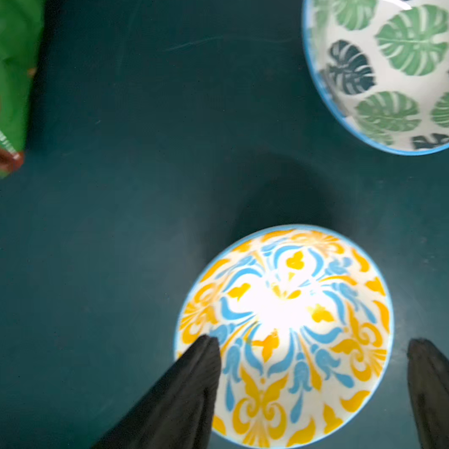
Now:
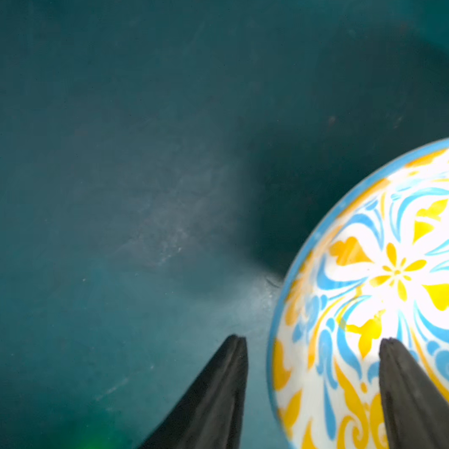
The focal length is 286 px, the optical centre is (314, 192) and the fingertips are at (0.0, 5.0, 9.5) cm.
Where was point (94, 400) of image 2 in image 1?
[91, 418]
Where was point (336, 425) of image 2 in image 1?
[234, 403]
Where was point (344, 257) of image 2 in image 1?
[242, 296]
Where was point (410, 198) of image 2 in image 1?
[278, 252]
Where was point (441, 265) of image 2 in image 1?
[312, 292]
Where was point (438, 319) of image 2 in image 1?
[317, 329]
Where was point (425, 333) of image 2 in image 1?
[310, 339]
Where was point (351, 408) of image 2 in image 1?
[248, 393]
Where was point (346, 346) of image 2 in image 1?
[251, 355]
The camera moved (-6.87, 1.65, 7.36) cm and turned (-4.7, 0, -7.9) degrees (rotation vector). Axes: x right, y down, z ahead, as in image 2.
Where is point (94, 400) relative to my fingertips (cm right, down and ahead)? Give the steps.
In image 1: (91, 418)
Lens distortion: small, but non-square pixels can throw off triangulation
Depth ≈ 13.0 cm
Right of the camera ≈ -10.0 cm
Down from the camera ≈ 8.9 cm
From the fingertips = (right, down, depth) - fingertips = (-10.0, 8.9, 13.0) - (0.0, 5.0, 9.5) = (-10.0, 3.9, 3.5) cm
Between the fingers? no
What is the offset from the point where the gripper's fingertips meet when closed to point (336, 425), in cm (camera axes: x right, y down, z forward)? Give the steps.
In image 1: (234, 403)
Lens distortion: small
Without the rotation = (234, 403) rotated by (4.7, 0, 7.9) degrees = (213, 357)
Disparity in x = 213 - 336 = -123 px
Pixels from centre = 213 - 314 = -101 px
Depth = (focal length × move right - pixels from centre × move ahead) / disparity = (286 × (-6.87) - (-101) × 7.36) / (-123) = (-1964.82 - (-743.36)) / (-123) = -1221.46 / (-123) = 9.9 cm
Right of the camera ≈ 0.8 cm
Down from the camera ≈ 7.6 cm
From the fingertips = (right, down, depth) - fingertips = (0.8, 7.6, 9.9) - (0.0, 5.0, 9.5) = (0.8, 2.6, 0.4) cm
Between the fingers? no
